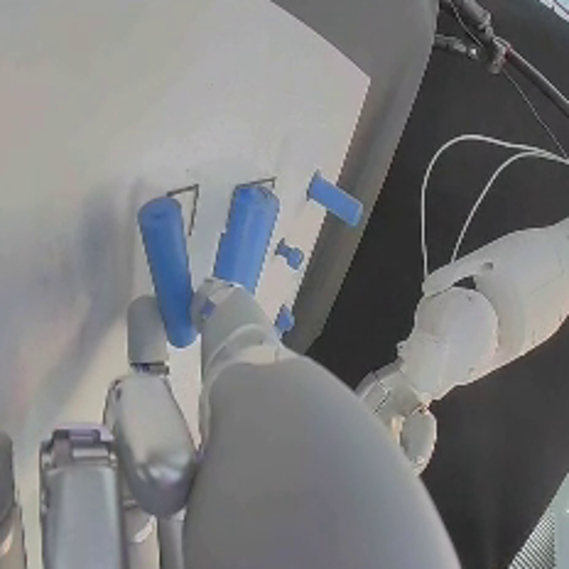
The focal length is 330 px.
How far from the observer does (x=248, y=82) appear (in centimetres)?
14.7

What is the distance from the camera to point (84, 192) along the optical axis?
0.09m

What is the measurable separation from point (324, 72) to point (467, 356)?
26.6cm

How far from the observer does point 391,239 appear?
30.76 inches

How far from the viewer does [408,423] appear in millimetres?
354

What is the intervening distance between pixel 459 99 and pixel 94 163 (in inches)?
29.59

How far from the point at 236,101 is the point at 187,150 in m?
0.03

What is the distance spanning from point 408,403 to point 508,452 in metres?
0.78

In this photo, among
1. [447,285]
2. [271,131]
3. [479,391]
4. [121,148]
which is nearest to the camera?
[121,148]

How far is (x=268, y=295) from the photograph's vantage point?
28.6 centimetres

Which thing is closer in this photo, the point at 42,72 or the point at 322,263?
the point at 42,72

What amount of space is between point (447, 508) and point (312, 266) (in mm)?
957

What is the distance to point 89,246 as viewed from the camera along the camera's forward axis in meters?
0.10

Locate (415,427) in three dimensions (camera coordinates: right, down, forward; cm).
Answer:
(15.0, 11.9, 34.5)

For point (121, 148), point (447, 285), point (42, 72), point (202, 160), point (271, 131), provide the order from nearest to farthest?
1. point (42, 72)
2. point (121, 148)
3. point (202, 160)
4. point (271, 131)
5. point (447, 285)

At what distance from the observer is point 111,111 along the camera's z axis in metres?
0.09

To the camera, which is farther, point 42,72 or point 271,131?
point 271,131

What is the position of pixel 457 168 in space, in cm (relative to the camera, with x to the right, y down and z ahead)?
(36.6, -21.2, 67.4)

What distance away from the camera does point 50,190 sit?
78 millimetres

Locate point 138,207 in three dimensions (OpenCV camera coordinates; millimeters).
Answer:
(-51, -25, 114)

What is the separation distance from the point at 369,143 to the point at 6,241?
1.343 feet

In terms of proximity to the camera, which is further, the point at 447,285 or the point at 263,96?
the point at 447,285

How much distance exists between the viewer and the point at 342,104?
0.884ft
